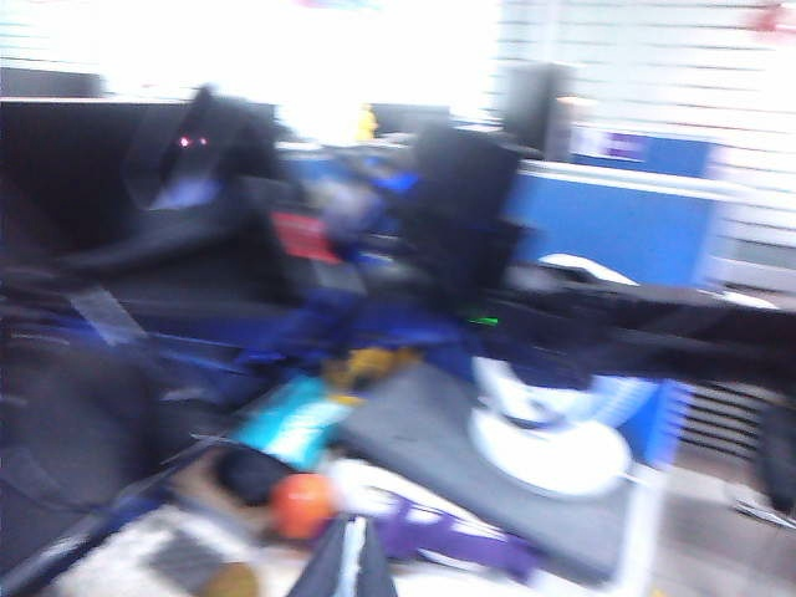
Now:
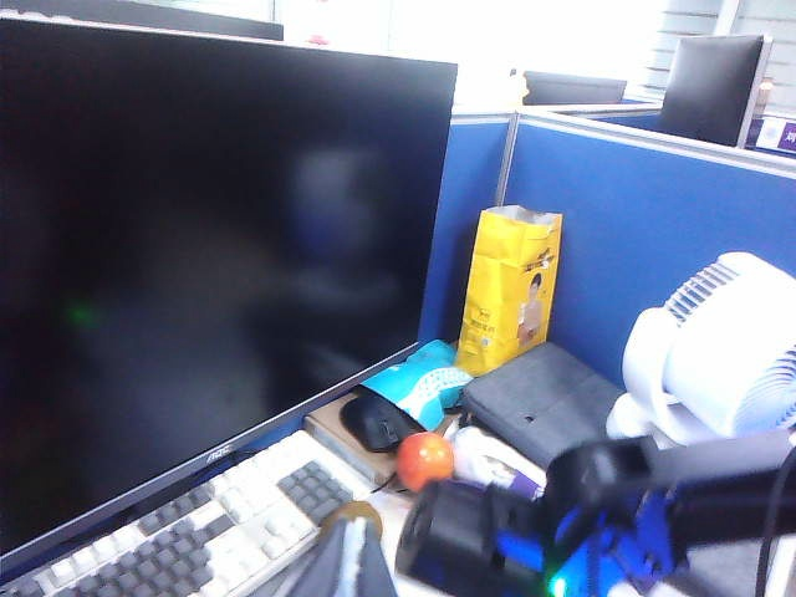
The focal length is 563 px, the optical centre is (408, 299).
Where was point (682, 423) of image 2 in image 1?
[541, 421]
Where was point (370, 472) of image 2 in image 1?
[241, 529]
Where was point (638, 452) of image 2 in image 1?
moved
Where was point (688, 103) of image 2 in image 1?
[514, 124]
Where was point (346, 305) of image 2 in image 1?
hidden
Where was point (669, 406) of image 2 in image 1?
[528, 406]
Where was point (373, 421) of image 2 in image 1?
[241, 474]
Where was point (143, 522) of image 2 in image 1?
out of view
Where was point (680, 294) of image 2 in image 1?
hidden
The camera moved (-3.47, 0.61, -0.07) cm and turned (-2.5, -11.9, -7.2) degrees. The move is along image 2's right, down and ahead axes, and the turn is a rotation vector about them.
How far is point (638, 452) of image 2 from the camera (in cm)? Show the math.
Match in image 1: it moved, so can't triangulate
Estimated depth ≈ 33.2 cm
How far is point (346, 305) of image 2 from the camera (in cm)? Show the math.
Match in image 1: hidden, so can't triangulate
Estimated depth ≈ 59.9 cm
